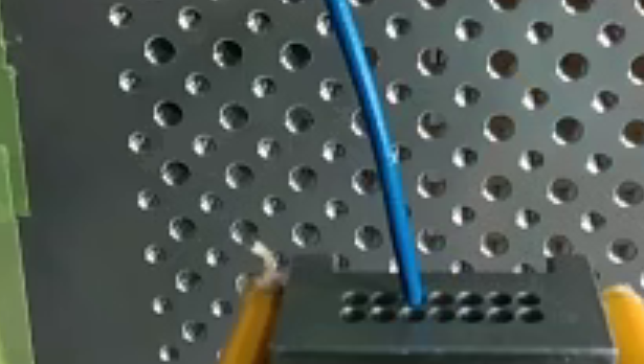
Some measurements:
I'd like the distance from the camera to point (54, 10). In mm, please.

283 mm.

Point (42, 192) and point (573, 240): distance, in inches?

7 in.

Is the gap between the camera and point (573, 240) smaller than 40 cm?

Yes.

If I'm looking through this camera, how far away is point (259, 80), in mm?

282 mm.

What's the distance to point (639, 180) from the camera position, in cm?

27 cm.

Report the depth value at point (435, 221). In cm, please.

29 cm.

